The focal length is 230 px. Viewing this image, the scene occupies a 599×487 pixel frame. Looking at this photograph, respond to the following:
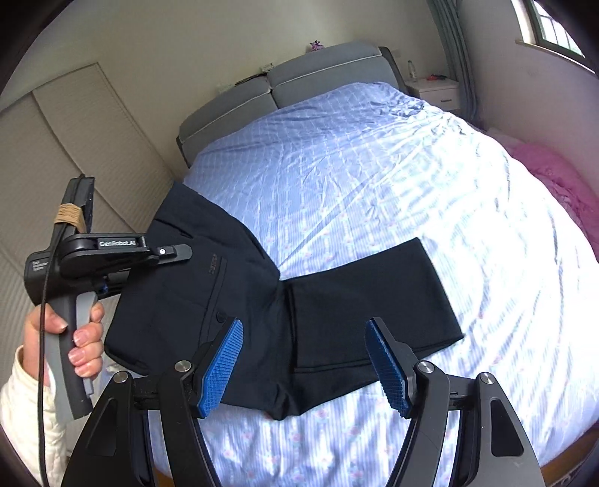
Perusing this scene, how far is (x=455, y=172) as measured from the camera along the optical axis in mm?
486

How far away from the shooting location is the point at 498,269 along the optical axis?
0.303 metres

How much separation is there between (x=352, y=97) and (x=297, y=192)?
0.812 m

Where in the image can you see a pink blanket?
(561,180)

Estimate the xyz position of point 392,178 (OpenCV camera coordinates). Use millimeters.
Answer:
(241, -206, 560)

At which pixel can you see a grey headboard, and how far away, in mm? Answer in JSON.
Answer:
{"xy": [318, 70], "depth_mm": 1212}

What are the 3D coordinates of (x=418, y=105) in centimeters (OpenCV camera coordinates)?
(55.7, -72.4, 83.4)

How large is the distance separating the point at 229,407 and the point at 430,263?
46.0 centimetres

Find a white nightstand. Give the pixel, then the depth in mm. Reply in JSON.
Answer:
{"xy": [436, 91], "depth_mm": 1189}

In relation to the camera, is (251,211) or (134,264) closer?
(134,264)

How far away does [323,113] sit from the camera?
1.057m

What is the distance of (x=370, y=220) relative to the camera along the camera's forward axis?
0.503 m

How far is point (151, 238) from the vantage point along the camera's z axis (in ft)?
0.656

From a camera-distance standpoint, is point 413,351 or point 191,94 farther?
point 191,94

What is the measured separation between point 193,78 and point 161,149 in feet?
2.759

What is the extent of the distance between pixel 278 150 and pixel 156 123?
5.544ft

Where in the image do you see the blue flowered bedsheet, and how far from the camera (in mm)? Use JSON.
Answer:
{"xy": [374, 168], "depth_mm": 616}

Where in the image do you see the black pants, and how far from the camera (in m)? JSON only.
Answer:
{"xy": [374, 295], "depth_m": 0.381}

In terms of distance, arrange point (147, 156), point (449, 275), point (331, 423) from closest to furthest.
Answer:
point (331, 423), point (449, 275), point (147, 156)

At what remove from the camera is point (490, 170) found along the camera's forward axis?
0.439 metres

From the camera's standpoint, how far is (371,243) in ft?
1.506

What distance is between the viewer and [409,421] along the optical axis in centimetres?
24.0
